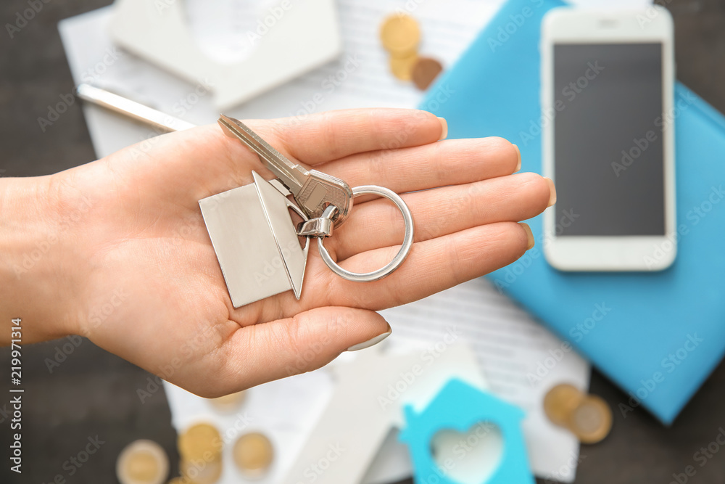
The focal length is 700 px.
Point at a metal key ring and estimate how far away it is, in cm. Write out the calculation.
Position in the image: (397, 256)
Endpoints: (349, 280), (401, 198)
Size in the image = √((401 − 349)² + (280 − 198)²) = 97 px
Actual size ≈ 3.4 cm
Depth = focal length × actual size / size in the image = 700 × 3.4 / 97 = 24.5 cm
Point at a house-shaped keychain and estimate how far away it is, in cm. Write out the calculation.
Position in the image: (255, 241)
Endpoints: (238, 189), (274, 293)
Size in the image = √((274 − 238)² + (293 − 189)²) = 110 px
Actual size ≈ 4.0 cm
Depth = focal length × actual size / size in the image = 700 × 4.0 / 110 = 25.5 cm
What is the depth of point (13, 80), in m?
0.35
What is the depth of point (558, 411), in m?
0.34
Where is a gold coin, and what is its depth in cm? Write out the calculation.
Position in the image: (591, 419)
Endpoints: (584, 443), (597, 396)
Size in the image = √((597 − 584)² + (443 − 396)²) = 49 px
Actual size ≈ 2.3 cm
Depth = focal length × actual size / size in the image = 700 × 2.3 / 49 = 32.9 cm
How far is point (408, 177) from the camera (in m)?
0.26
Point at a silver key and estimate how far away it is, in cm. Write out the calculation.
Position in the image: (296, 175)
Endpoints: (219, 117), (348, 215)
Size in the image = √((348 − 219)² + (215 − 117)²) = 162 px
Actual size ≈ 5.9 cm
Depth = focal length × actual size / size in the image = 700 × 5.9 / 162 = 25.5 cm
